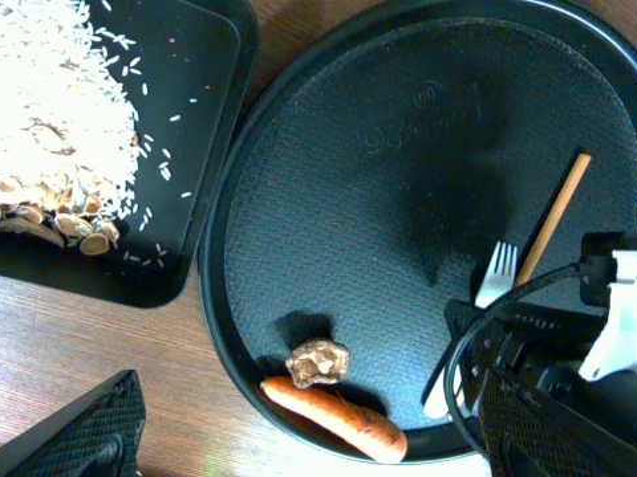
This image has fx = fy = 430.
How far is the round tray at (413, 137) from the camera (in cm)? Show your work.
Real span ≈ 35.1 cm
Edges: (243, 392), (610, 29)
Apparent span = √((610 − 243)² + (392 − 29)²) = 516 px
Distance = focal length × real span / apparent span = 430 × 35.1 / 516 = 29.2 cm
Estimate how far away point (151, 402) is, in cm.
33.0
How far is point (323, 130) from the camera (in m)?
0.282
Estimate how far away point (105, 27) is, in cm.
24.3
